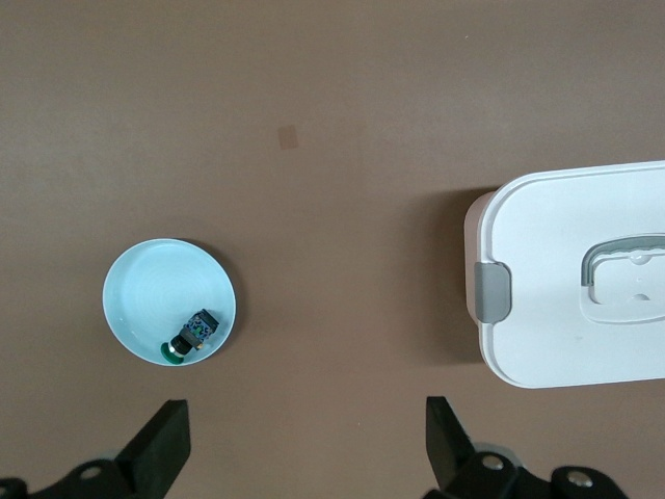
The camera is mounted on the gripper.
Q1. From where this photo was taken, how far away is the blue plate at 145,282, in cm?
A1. 57.3 centimeters

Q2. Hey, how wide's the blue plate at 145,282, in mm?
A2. 186 millimeters

